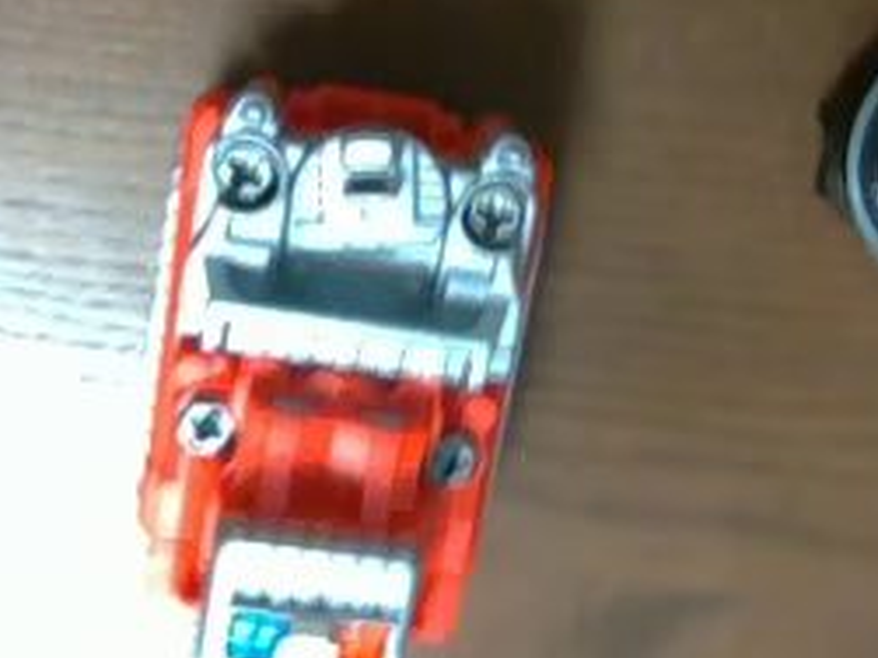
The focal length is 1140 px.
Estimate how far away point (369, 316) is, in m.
0.176
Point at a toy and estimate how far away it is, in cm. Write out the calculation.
Position in the image: (358, 211)
Edge pixels: (164, 363), (501, 423)
Span in the image = √((501 − 164)² + (423 − 363)²) = 342 px
True span ≈ 5.7 cm
Depth = focal length × true span / span in the image = 1140 × 5.7 / 342 = 19.0 cm
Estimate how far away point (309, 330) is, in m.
0.175
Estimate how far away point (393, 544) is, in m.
0.168
